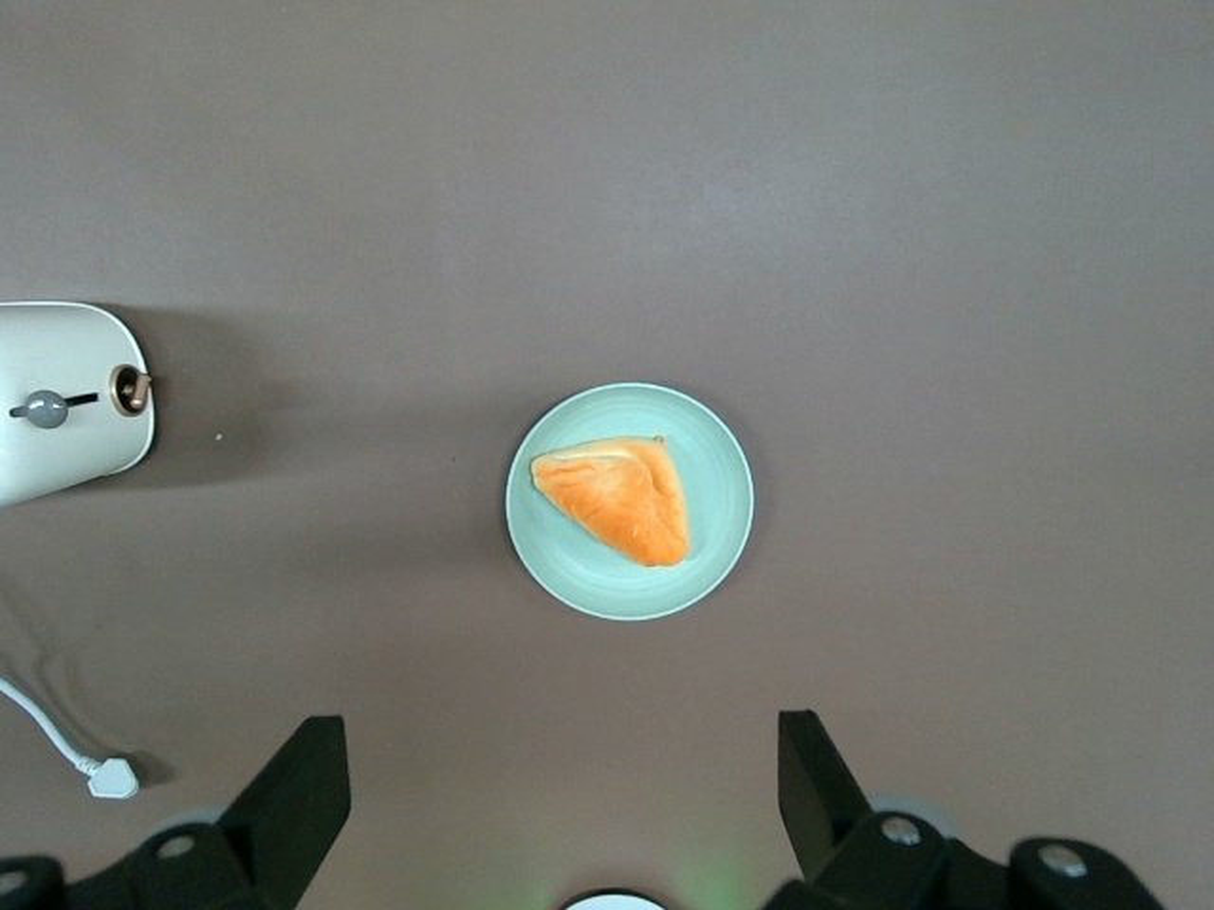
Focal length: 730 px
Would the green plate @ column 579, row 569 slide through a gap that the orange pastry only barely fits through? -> no
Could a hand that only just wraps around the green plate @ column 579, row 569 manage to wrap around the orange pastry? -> yes
